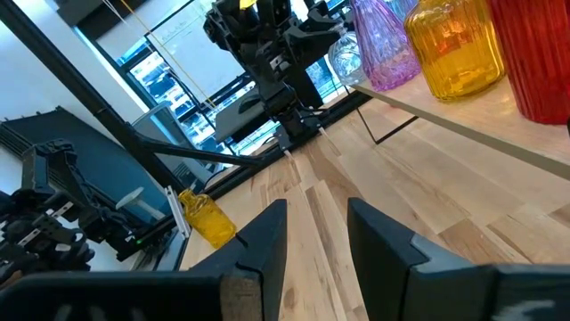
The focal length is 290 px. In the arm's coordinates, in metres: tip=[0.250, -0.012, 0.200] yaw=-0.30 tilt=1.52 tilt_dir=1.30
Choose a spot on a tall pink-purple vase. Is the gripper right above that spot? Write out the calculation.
Tall pink-purple vase: at (390, 65)
Going straight down, the gripper lands: below the image
Gap right in the image ≈ 0.102 m
Gap up in the image ≈ 0.258 m
Image right, in the arm's axes = (cos(yaw), sin(yaw)) = (cos(-0.30), sin(-0.30)) = (0.955, -0.296)
Image up, in the arm's axes = (-sin(yaw), cos(yaw)) = (0.296, 0.955)
Move = gap right × image right + gap up × image up = 0.102 × (0.955, -0.296) + 0.258 × (0.296, 0.955) = (0.174, 0.216) m
New position = tip + move = (0.250, -0.012) + (0.174, 0.216) = (0.424, 0.204) m
Distance to move = √(0.174² + 0.216²) = 0.277 m
Lined up (within 0.02 m)? 0.277 ≥ 0.02, so no
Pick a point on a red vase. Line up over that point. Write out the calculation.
Red vase: at (529, 20)
Going straight down, the gripper lands: below the image
Gap right in the image ≈ 0.130 m
Gap up in the image ≈ 0.071 m
Image right, in the arm's axes = (cos(yaw), sin(yaw)) = (cos(-0.30), sin(-0.30)) = (0.955, -0.296)
Image up, in the arm's axes = (-sin(yaw), cos(yaw)) = (0.296, 0.955)
Move = gap right × image right + gap up × image up = 0.130 × (0.955, -0.296) + 0.071 × (0.296, 0.955) = (0.145, 0.029) m
New position = tip + move = (0.250, -0.012) + (0.145, 0.029) = (0.395, 0.017) m
Distance to move = √(0.145² + 0.029²) = 0.148 m
Lined up already (within 0.02 m)? 0.148 ≥ 0.02, so no
